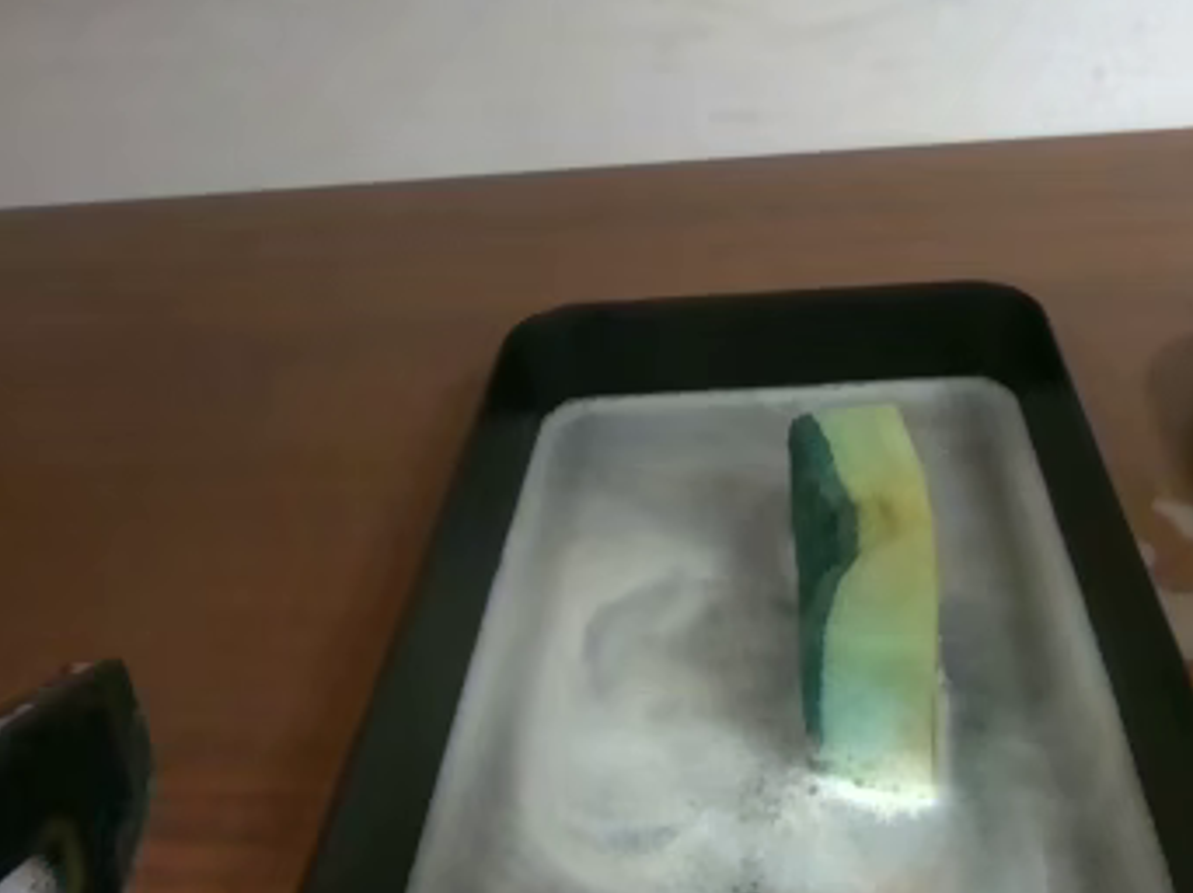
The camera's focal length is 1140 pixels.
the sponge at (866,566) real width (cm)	3.2
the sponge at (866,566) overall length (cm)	10.0
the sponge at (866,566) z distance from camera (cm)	27.3
